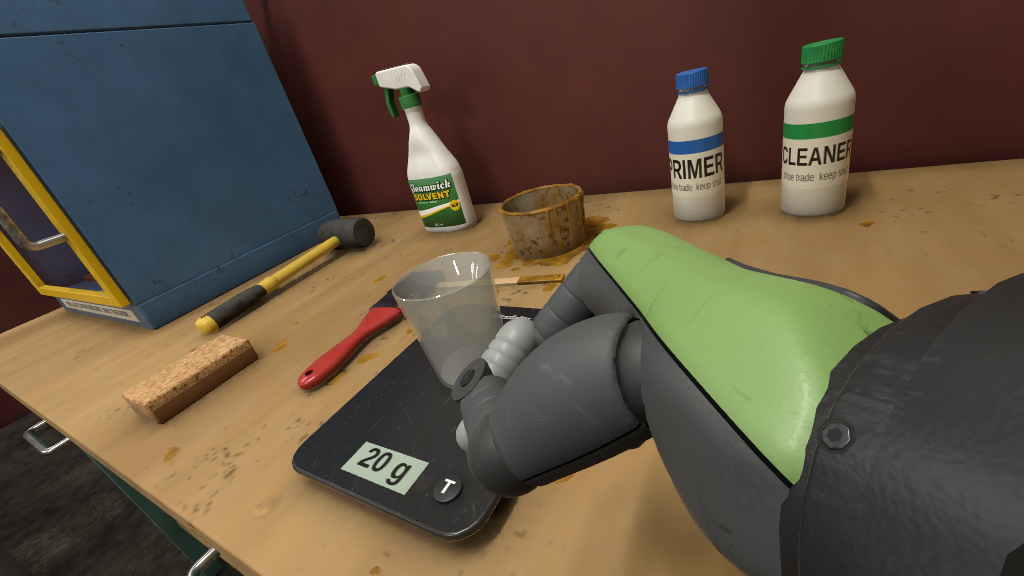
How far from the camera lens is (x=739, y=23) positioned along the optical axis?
53.7 cm

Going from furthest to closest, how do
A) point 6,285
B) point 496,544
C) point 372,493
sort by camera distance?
1. point 6,285
2. point 372,493
3. point 496,544

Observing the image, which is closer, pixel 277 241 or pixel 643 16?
pixel 643 16

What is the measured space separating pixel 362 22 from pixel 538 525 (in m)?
0.885

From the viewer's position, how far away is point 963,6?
444 mm

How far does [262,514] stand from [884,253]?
0.542 metres

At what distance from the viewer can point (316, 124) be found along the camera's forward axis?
0.990 m

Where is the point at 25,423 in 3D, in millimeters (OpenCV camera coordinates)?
(-2684, 748, 2373)

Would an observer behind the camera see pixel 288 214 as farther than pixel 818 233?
Yes

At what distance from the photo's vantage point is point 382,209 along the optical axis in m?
1.028

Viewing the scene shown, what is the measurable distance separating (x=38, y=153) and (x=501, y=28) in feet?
2.167

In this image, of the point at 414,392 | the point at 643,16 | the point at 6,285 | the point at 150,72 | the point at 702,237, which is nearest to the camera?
the point at 414,392

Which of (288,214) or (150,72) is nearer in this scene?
(150,72)

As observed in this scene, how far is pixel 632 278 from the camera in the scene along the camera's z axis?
0.329 feet

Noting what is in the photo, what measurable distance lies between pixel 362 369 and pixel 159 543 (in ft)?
5.098

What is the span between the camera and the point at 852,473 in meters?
0.044

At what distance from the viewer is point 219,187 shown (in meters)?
0.749

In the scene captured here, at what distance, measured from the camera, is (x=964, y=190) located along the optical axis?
0.446m

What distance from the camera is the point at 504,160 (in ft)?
2.620

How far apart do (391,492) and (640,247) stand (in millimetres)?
228

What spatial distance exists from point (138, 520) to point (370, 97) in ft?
5.518

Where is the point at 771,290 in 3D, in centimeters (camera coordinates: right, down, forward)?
(4.2, 0.0, 7.0)

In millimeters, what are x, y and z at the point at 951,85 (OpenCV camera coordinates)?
(487, -224, 476)
